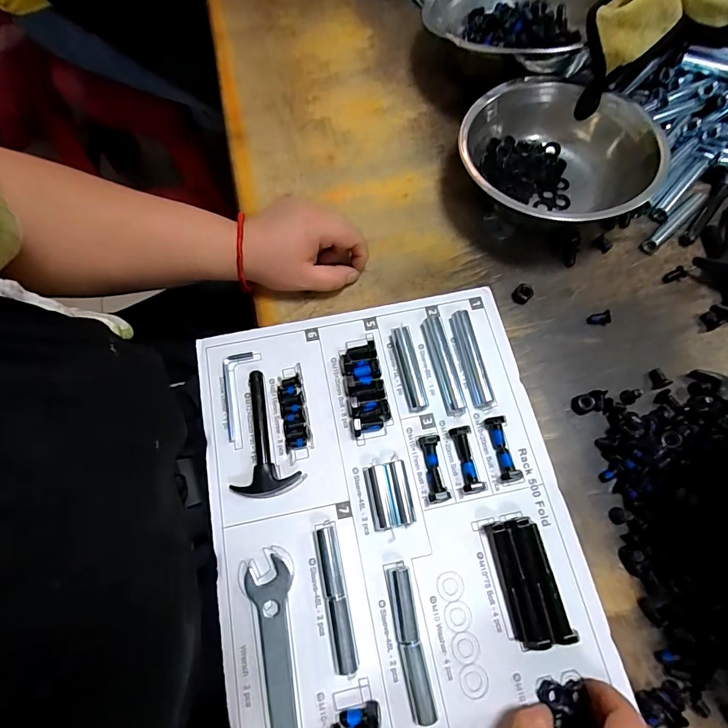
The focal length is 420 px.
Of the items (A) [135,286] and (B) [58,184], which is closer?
(B) [58,184]

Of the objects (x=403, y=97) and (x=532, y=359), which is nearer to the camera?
(x=532, y=359)

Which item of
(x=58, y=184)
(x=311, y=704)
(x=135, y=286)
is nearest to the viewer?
(x=311, y=704)

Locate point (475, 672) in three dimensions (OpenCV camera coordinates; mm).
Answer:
(80, 222, 301)

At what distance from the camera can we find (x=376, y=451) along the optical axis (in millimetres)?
352

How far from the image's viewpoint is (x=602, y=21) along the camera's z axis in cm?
38.2

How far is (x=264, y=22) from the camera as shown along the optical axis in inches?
20.40

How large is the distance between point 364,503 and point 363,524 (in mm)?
16

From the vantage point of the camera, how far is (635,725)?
250 mm

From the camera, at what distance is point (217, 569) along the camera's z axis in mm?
323

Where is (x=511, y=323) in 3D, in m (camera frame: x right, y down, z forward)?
(0.140, -0.038, 0.398)

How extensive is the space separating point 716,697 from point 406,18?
77.0 centimetres

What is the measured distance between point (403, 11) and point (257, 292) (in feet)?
1.539

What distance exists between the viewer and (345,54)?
1.682ft

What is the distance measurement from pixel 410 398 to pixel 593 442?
6.30 inches

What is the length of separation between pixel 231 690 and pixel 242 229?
35.5 centimetres

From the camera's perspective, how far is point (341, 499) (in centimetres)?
34.0

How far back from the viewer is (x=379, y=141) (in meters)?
0.472

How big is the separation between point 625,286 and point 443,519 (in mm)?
287

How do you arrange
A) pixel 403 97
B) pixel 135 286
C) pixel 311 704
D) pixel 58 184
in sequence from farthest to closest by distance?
pixel 403 97 → pixel 135 286 → pixel 58 184 → pixel 311 704

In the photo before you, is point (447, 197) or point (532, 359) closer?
point (532, 359)

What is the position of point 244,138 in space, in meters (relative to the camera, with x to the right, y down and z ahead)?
(-0.135, -0.255, 0.473)

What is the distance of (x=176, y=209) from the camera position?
35.3 centimetres
